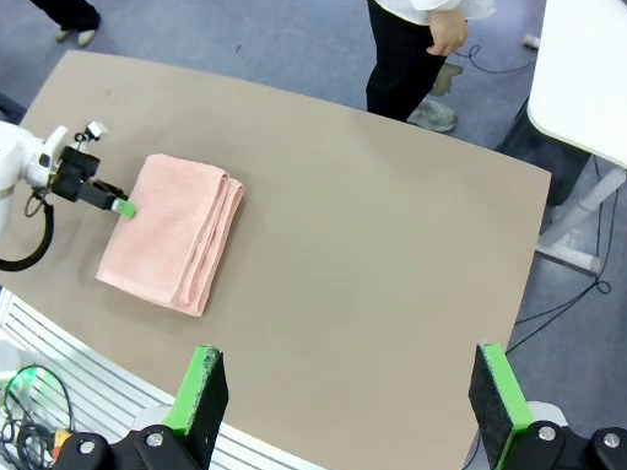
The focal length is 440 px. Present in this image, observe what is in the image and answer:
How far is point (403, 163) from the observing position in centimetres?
75.7

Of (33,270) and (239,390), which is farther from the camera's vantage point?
(33,270)

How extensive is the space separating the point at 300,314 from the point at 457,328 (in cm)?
25.1

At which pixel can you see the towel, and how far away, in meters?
(171, 231), 0.719 meters

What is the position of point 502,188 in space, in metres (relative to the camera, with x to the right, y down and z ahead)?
(0.326, -0.082, 0.718)

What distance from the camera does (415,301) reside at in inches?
26.97

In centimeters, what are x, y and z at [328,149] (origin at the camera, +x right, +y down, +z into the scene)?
(2.6, -15.4, 78.7)

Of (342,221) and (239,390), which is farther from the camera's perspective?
(342,221)

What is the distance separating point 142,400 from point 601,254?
1645 mm

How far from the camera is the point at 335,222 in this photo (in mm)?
744

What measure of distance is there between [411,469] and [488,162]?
0.532m

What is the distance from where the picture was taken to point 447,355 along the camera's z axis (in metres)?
0.653

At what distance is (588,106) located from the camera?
2.438ft

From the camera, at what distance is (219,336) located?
2.343 ft

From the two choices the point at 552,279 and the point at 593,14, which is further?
the point at 552,279

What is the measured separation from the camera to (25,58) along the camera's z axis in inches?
93.12

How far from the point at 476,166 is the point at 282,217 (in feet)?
1.151

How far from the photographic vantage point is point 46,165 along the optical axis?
0.642m
